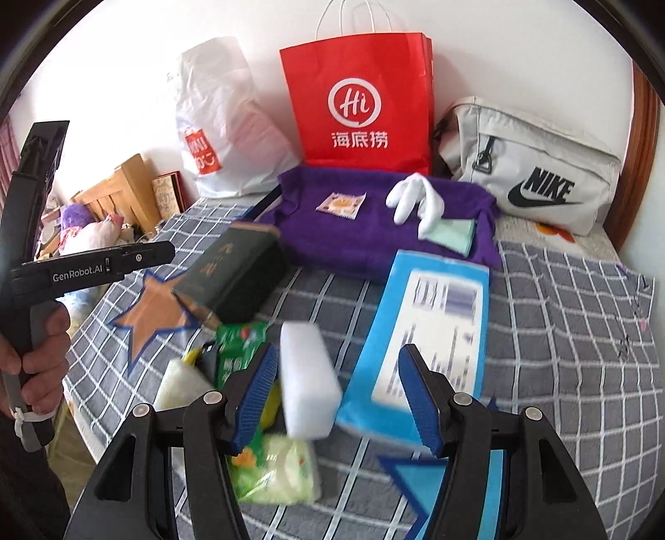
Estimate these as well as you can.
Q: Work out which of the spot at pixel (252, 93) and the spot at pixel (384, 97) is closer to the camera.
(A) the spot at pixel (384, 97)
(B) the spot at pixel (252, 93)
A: A
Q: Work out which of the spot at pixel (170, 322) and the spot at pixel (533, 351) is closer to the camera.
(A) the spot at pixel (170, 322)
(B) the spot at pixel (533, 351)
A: B
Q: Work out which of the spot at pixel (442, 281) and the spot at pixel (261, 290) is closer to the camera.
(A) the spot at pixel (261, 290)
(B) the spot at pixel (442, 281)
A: B
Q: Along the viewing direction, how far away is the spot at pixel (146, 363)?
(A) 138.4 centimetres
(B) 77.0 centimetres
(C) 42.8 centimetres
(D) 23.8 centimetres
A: D
